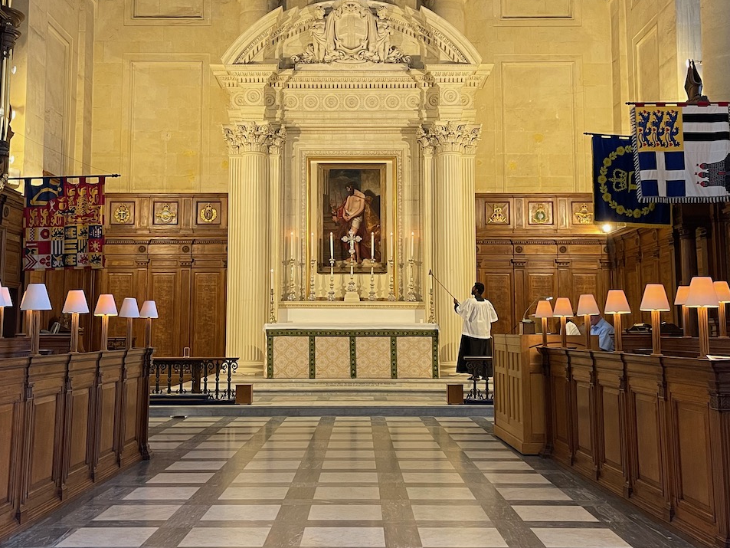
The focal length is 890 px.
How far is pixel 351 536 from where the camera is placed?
214 inches

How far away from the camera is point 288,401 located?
13383 millimetres

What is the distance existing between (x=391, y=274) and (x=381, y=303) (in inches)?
31.3

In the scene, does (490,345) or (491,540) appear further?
(490,345)

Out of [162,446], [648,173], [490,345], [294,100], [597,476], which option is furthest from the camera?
[294,100]

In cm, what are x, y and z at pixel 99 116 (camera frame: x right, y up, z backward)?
(-557, 331, -1835)

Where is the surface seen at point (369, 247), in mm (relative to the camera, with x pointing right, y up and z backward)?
(87, 521, -17030)

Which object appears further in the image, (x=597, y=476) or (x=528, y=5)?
(x=528, y=5)

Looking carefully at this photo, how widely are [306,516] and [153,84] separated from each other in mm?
14298

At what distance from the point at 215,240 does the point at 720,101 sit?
971 cm

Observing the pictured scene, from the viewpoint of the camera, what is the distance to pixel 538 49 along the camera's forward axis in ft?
60.5

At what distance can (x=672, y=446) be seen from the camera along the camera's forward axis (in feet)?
18.6

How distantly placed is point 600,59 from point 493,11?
2446 mm

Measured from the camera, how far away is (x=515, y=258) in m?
17.8

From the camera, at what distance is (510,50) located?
1847 cm

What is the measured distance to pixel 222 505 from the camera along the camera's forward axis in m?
6.37

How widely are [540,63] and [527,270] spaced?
4389 mm

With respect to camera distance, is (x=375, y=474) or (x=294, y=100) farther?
(x=294, y=100)

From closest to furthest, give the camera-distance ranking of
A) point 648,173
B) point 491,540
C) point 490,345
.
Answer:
point 491,540, point 648,173, point 490,345

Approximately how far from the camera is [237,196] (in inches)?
657

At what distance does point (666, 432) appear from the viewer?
18.7 ft

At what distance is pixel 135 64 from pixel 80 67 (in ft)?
3.83

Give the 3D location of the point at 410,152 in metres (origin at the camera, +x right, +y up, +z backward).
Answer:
(0.88, 2.37, -17.11)
